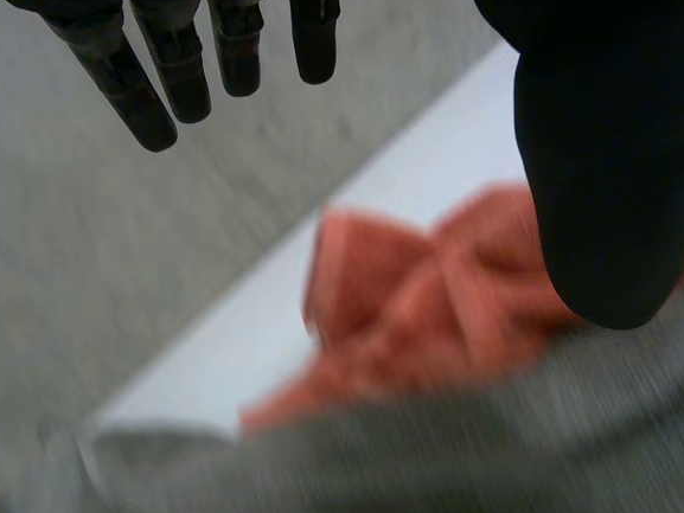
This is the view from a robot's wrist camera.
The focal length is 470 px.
(1) how far away is the spot at x=36, y=26 from the spot at x=491, y=162
Answer in centimeters. Leave out the unit.
Solution: 54.5
(2) Work out how far the spot at x=36, y=26 is from the camera's viewpoint. Answer in centimeters. Leave out the unit.
Solution: 52.3
(3) Please compare the spot at x=80, y=261 and the spot at x=294, y=228 and say which is nearer to the camera.
Solution: spot at x=80, y=261
(4) Depth estimate for the spot at x=491, y=162, please. Answer in centimeters. Leave out the unit.
Solution: 52.4
(5) Could you estimate how far the spot at x=274, y=352 is from the camera? Answer in centimeters. Leave out the unit.
Solution: 48.2
(6) Is it the case that the spot at x=305, y=228 is closer to the camera than the spot at x=62, y=136?
Solution: no
(7) Find the distance between the spot at x=305, y=228 and the spot at x=274, y=352. Answer in centimeters. Leave out the unit.
Solution: 26.2
